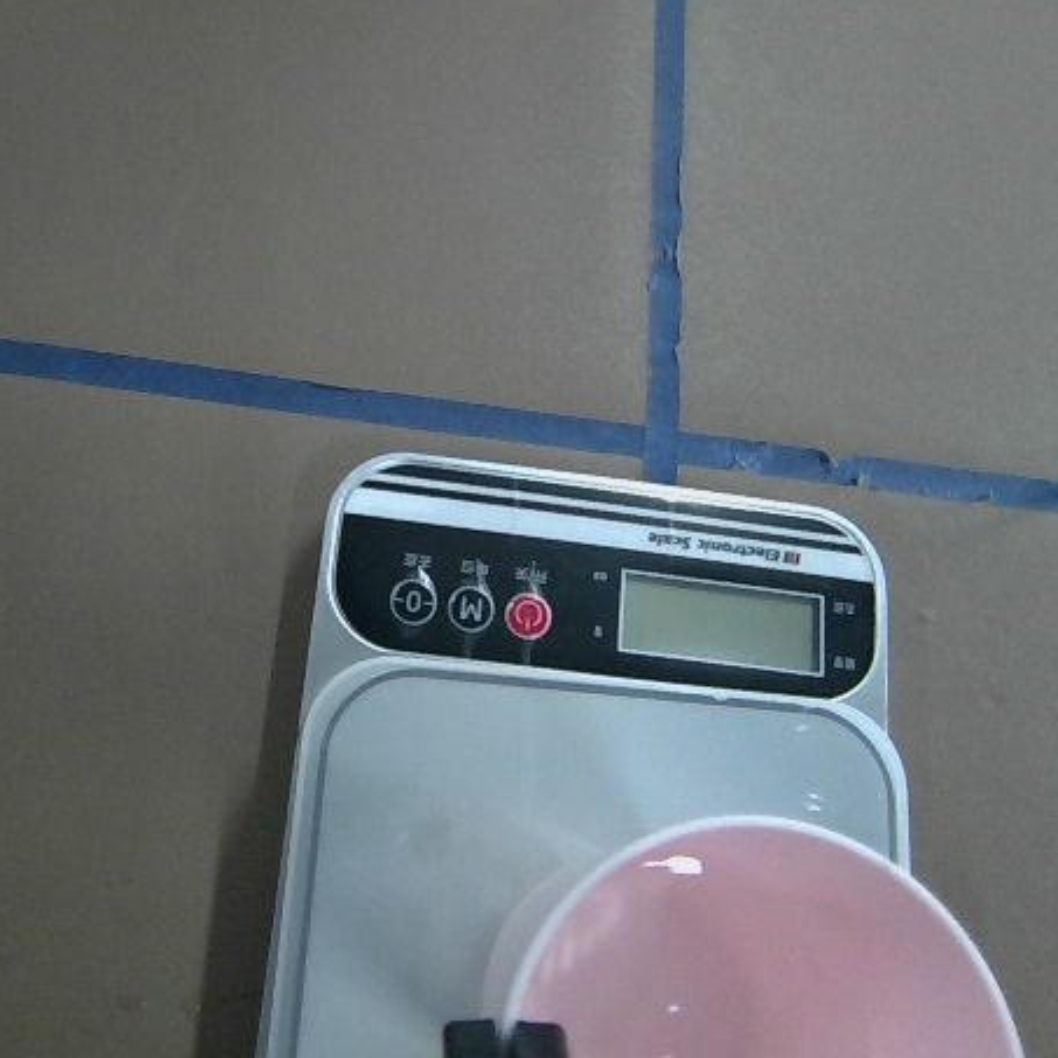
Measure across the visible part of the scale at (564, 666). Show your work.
Actual size ≈ 14.6 cm
Edge pixels: (298, 750), (907, 827)
Size in the image = √((907 − 298)² + (827 − 750)²) = 614 px
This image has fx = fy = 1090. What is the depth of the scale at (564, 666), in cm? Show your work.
Depth = focal length × actual size ÷ size in the image = 1090 × 14.6 ÷ 614 = 25.9 cm
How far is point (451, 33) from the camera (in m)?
0.338
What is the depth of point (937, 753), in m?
0.302
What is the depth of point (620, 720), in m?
0.257
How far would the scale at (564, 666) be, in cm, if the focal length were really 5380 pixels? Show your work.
Depth = focal length × actual size ÷ size in the image = 5380 × 14.6 ÷ 614 = 127.9 cm
